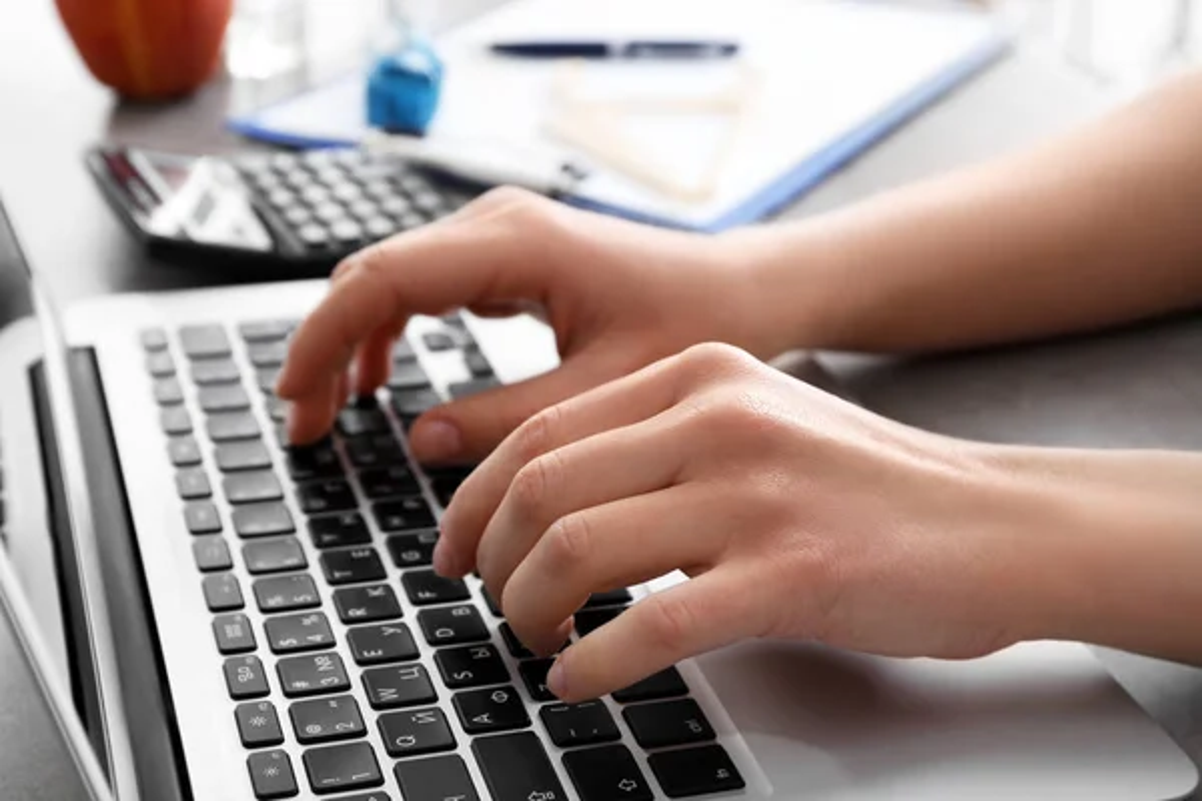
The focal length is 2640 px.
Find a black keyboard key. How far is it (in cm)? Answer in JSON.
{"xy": [579, 723], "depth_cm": 48.0}
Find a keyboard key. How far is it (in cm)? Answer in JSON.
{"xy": [343, 767], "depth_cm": 46.8}
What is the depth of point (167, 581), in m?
0.516
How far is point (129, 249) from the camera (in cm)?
65.9
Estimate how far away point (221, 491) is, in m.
0.549
